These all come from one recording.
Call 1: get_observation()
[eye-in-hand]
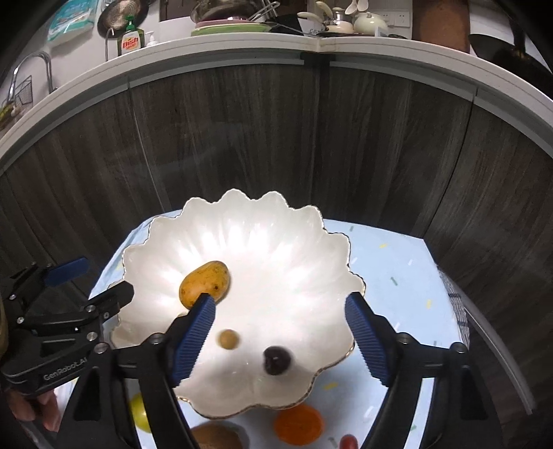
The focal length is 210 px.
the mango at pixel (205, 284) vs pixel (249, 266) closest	mango at pixel (205, 284)
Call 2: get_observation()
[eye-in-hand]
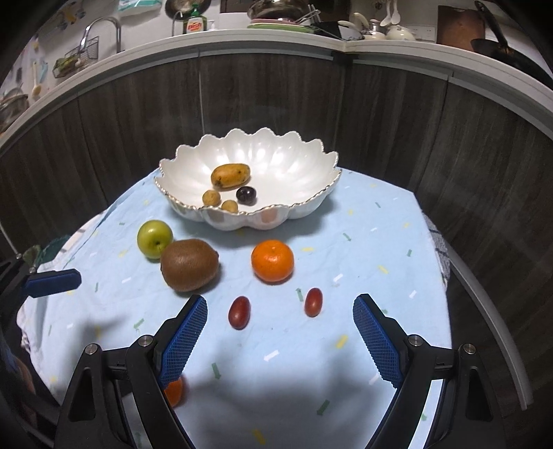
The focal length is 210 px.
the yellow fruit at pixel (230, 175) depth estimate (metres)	0.320
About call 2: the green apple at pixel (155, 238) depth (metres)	0.217
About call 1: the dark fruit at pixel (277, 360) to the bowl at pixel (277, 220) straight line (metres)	0.181
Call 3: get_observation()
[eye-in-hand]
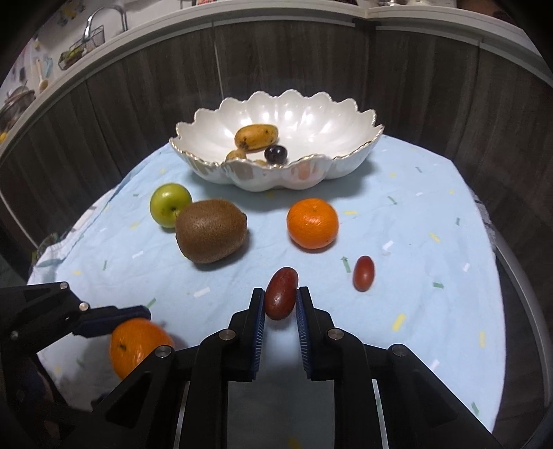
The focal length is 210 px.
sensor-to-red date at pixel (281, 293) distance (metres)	0.114
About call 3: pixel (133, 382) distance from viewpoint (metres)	0.046
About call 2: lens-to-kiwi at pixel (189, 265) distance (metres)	0.186
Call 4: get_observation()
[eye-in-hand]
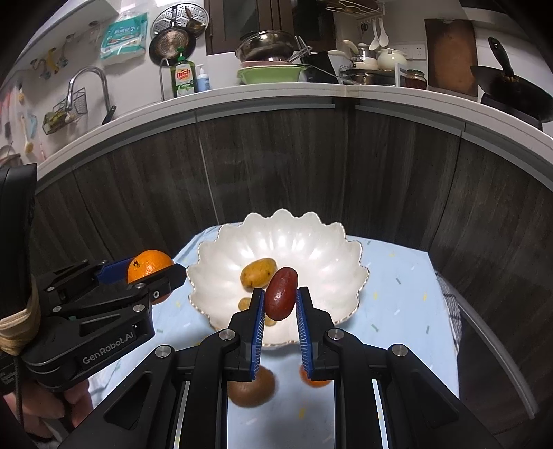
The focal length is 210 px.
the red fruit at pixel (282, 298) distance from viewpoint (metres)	0.112
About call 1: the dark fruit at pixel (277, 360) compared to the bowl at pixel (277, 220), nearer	dark fruit
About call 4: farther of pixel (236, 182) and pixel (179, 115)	pixel (236, 182)
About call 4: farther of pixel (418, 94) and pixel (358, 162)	pixel (358, 162)
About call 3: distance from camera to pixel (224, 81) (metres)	0.436
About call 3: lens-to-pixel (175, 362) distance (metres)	0.063
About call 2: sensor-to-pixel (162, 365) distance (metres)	0.060
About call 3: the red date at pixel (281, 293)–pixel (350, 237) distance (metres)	0.107
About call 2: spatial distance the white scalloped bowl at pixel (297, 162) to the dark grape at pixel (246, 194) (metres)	0.139
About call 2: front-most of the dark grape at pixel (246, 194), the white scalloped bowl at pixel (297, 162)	dark grape
